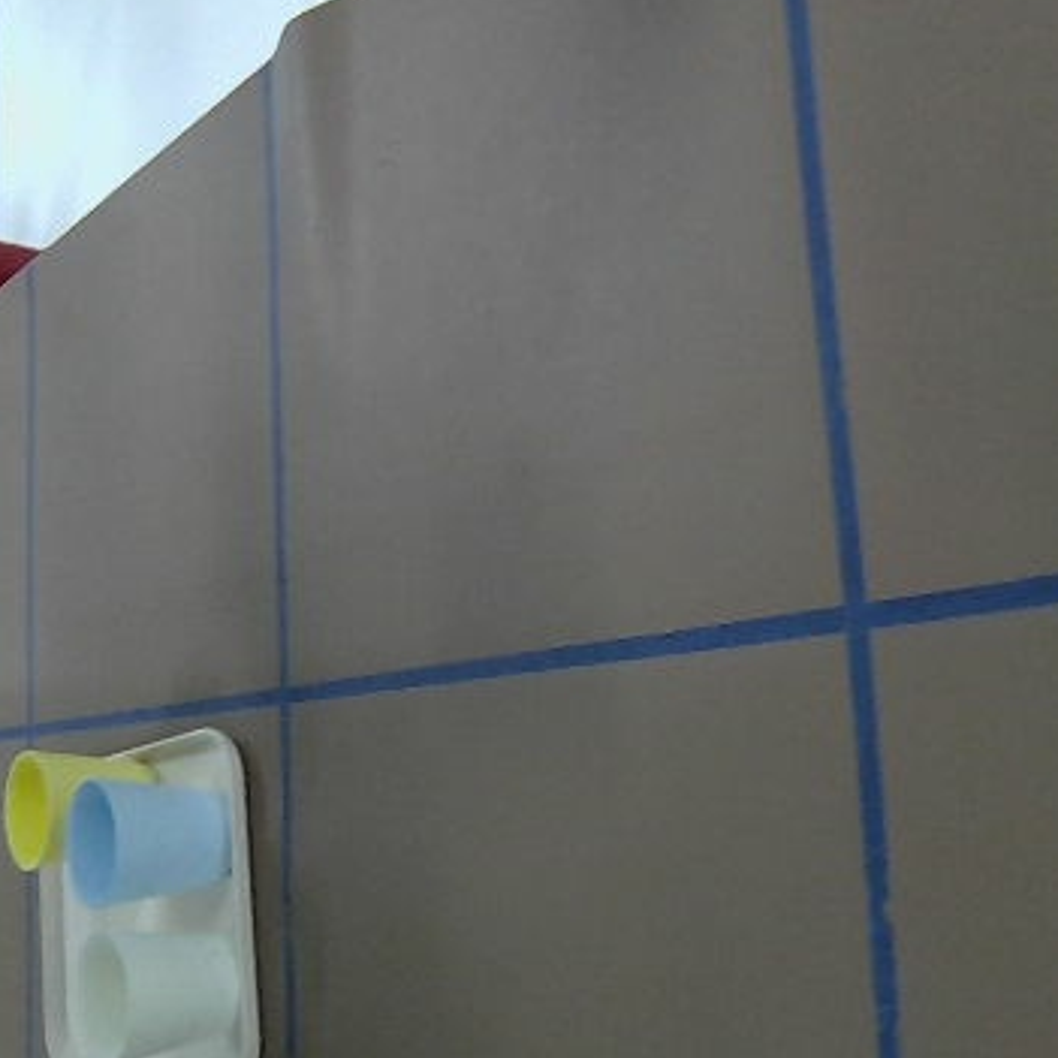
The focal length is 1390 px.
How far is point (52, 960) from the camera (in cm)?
104.6
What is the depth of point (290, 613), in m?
0.811
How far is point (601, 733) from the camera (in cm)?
60.0
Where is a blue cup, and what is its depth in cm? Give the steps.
Location: (140, 842)
Endpoints: (67, 842), (230, 842)
Span in the image = 230 − 67 = 163 px
Real span ≈ 9.9 cm
Distance = focal length × real span ÷ span in the image = 1390 × 9.9 ÷ 163 = 84.4 cm
